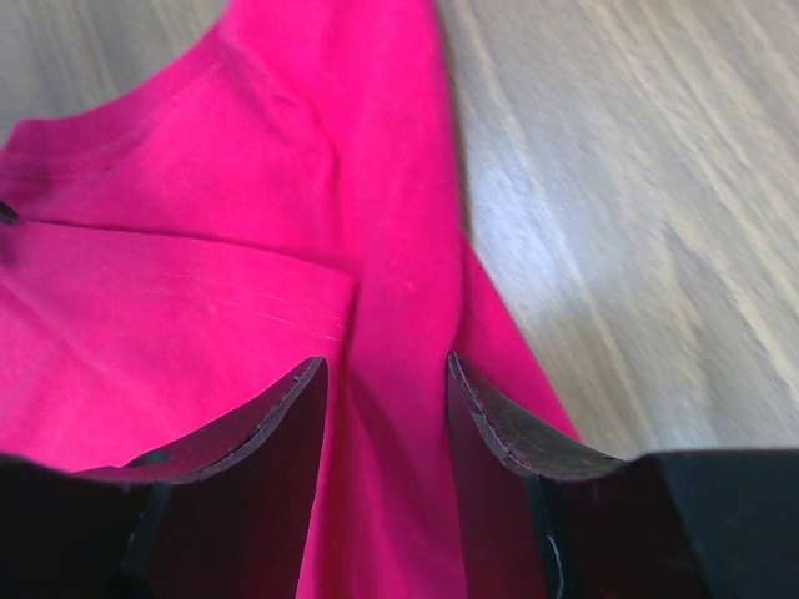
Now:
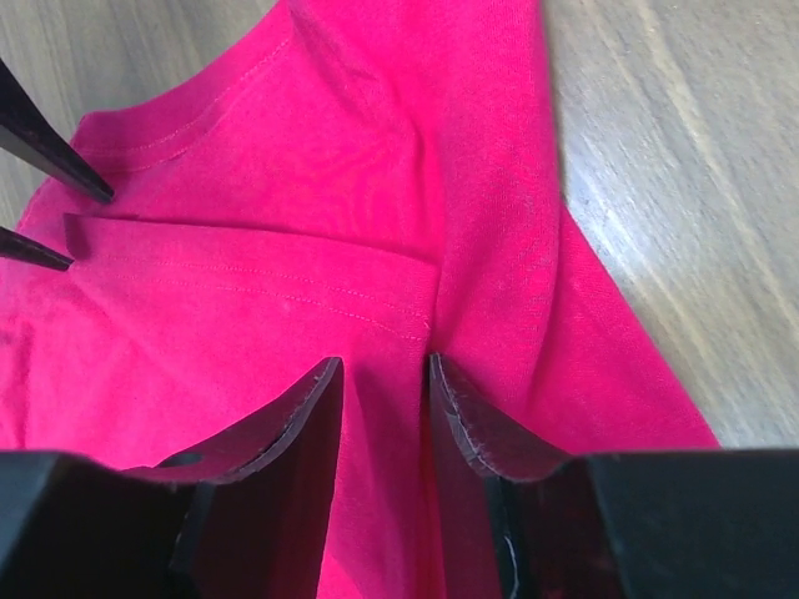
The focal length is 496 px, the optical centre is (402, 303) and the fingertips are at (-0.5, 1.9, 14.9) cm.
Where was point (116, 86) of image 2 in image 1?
[30, 99]
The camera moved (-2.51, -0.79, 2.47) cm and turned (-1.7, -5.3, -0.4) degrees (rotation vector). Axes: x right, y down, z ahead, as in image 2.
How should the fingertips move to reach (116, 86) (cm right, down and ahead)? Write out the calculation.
Match in image 1: (30, 99)
Lens distortion: small
With the camera's turn undone = (30, 99) rotated by (1.7, 5.3, 0.4) degrees = (95, 92)
Parallax in x = 95 - 116 = -21 px
Pixels from centre = 95 - 402 = -307 px
Depth = (focal length * move right - pixels from centre * move ahead) / parallax = (496 * (-2.51) - (-307) * 2.47) / (-21) = (-1244.96 - (-758.29)) / (-21) = -486.67 / (-21) = 23.2 cm
Right of the camera ~ -13.6 cm
Down from the camera ~ -10.3 cm
From the fingertips = (right, down, depth) - fingertips = (-13.6, -10.3, 23.2) - (-0.5, 1.9, 14.9) = (-13.1, -12.2, 8.3) cm
Between the fingers? no
